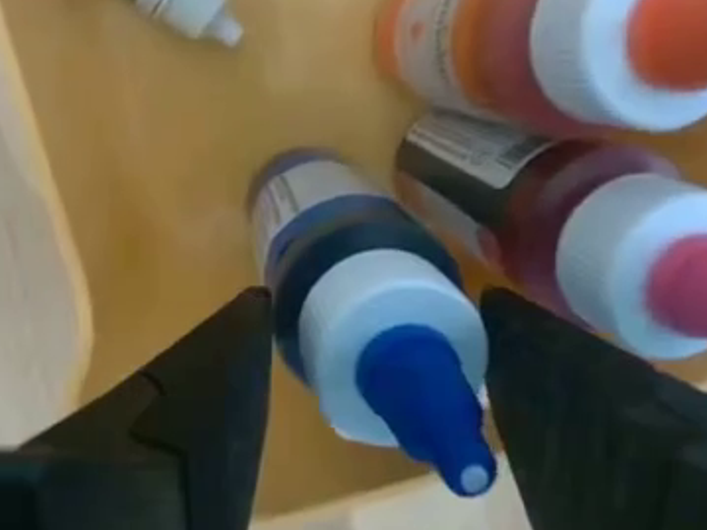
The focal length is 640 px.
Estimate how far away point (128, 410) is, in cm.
6.6
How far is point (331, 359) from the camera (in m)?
0.090
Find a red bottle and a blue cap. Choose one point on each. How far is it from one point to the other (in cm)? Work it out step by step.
Red bottle: at (629, 247), depth ≈ 9.8 cm
Blue cap: at (410, 379), depth ≈ 8.3 cm
Offset in the image plane ≈ 4.0 cm
Depth offset = 9.8 - 8.3 = 1.5 cm
Straight-line distance = √(offset in the image plane² + depth offset²) = √(4.0² + 1.5²) = 4.3 cm
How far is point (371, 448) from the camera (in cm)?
12.9
